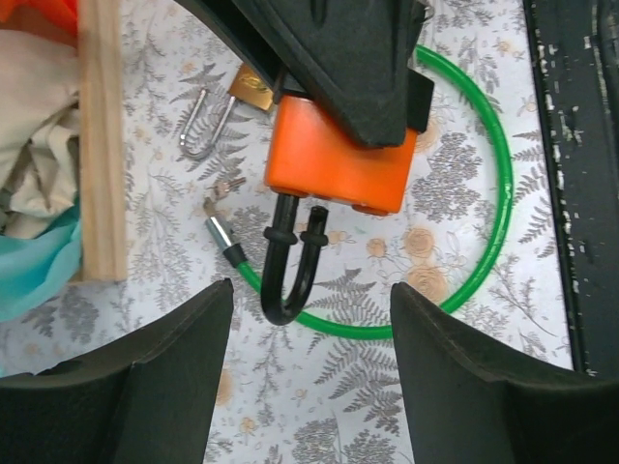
1. How far is point [179, 147] from me, looking through this camera?
A. 1814mm
B. 929mm
C. 475mm
D. 243mm
C
2. How far is point [149, 157] from me, looking through this camera?
A. 490mm
B. 156mm
C. 334mm
D. 228mm
A
3. How far is point [594, 330] from me, looking through this camera?
A. 334mm
B. 651mm
A
4. How far is point [161, 109] from me, looking through this camera?
A. 248mm
B. 973mm
C. 1927mm
D. 492mm
D
5. How far is point [325, 432] from me, looking through this camera?
A. 139mm
B. 278mm
C. 197mm
D. 393mm
D
